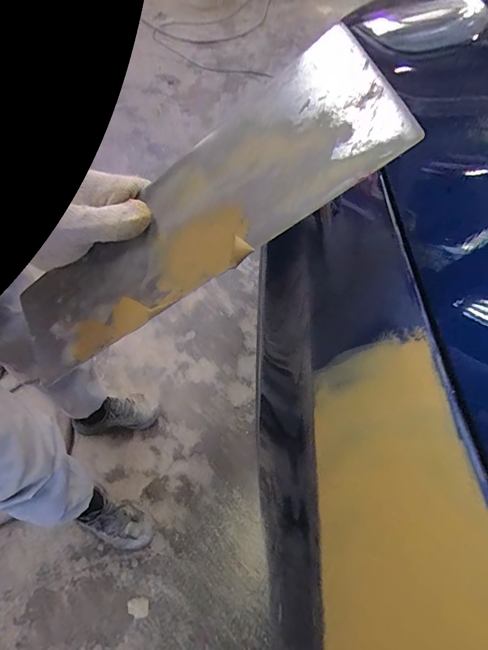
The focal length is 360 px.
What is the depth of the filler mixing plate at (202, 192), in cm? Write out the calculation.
Edge pixels: (32, 343), (386, 80)
True size: about 32.9 cm
Apparent size = sqrt((386 - 32)^2 + (343 - 80)^2) = 441 px
Depth = focal length * true size / apparent size = 360 * 32.9 / 441 = 26.9 cm
